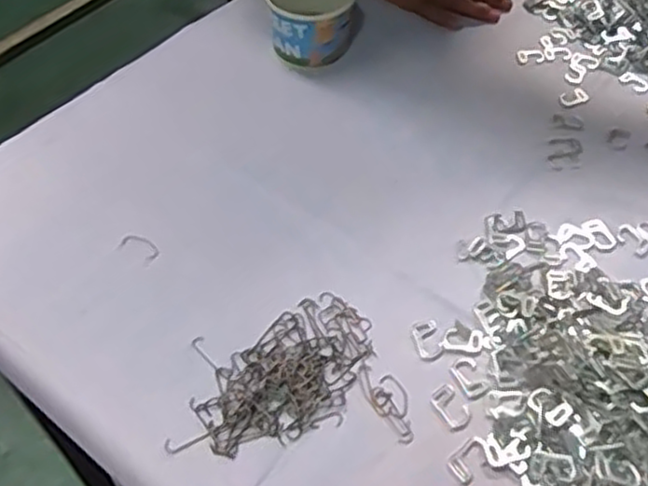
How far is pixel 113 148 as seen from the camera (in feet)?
2.161

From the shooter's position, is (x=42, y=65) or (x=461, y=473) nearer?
(x=461, y=473)

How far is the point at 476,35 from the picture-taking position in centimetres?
77.1

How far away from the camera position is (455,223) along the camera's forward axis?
615 mm

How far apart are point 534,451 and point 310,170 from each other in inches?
12.10

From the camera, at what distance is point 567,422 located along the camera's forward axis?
49.8 cm

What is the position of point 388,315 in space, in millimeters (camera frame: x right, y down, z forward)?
(52, 55, 565)

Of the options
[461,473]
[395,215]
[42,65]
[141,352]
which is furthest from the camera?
[42,65]

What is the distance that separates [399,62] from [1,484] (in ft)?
3.313

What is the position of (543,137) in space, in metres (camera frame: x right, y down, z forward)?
(0.215, -0.103, 0.674)

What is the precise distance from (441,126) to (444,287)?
186 mm

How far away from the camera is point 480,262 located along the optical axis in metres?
0.588

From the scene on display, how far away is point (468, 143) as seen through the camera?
0.673m

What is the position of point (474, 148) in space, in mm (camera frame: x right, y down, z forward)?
(145, -91, 669)

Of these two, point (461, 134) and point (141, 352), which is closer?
point (141, 352)

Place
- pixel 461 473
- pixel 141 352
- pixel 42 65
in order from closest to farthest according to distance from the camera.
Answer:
pixel 461 473, pixel 141 352, pixel 42 65

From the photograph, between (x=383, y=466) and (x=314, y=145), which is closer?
(x=383, y=466)

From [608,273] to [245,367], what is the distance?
301 millimetres

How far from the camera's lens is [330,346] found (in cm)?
54.7

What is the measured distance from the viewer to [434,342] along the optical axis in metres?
0.549

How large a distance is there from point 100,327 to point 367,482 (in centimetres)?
23.5

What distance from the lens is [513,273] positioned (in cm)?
57.9

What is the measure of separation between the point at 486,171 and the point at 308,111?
0.184 meters
